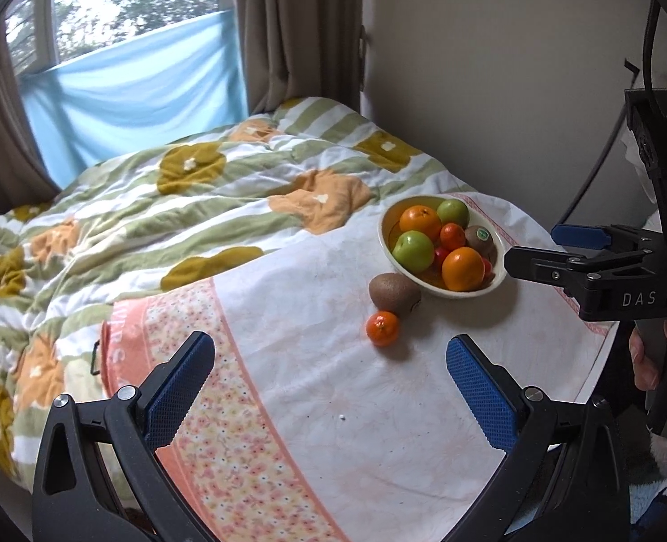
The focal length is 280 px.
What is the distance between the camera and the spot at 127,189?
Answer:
Roughly 72.8 cm.
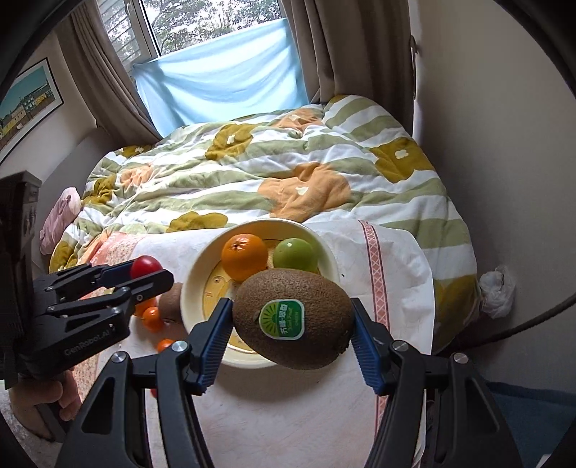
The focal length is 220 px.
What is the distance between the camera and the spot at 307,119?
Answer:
Roughly 91.9 cm.
